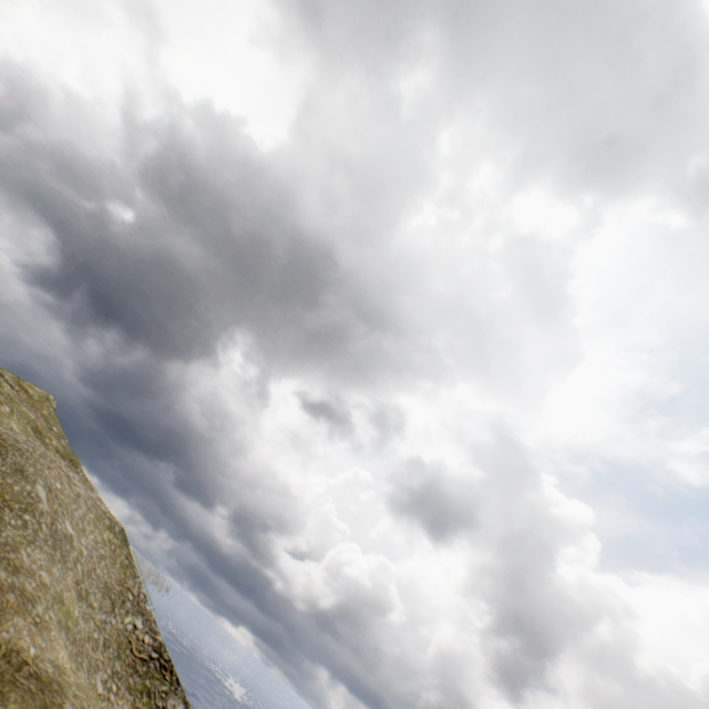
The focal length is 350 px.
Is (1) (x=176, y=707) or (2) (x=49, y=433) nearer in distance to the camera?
(1) (x=176, y=707)

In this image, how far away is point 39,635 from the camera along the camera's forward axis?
19266mm

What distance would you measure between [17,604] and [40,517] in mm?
9137

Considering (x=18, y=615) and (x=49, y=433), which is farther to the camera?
(x=49, y=433)

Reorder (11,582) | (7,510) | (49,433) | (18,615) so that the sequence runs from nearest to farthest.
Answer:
(18,615) → (11,582) → (7,510) → (49,433)

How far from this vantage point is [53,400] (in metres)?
59.9

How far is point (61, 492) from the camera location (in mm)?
32406

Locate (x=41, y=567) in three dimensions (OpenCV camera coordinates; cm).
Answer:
(-2076, 1415, 2352)

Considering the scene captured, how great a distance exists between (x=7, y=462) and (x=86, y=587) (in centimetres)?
1267

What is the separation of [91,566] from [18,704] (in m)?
21.4

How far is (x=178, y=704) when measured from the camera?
32.5m

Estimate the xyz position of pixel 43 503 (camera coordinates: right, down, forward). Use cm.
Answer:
(-2468, 1183, 2816)

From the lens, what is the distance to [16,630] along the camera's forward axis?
17.7 metres

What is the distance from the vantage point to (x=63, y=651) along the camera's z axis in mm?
20203

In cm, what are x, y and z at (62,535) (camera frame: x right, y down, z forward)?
(-2397, 1487, 2911)

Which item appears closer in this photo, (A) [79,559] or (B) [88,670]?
(B) [88,670]

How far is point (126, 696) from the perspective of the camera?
1144 inches

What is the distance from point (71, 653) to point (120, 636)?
1145 centimetres

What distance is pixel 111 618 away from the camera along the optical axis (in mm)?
32156

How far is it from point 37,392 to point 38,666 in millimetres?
52800

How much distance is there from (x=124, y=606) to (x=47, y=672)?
2201 cm

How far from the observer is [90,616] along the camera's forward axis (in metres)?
29.4

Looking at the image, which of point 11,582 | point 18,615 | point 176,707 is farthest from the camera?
point 176,707
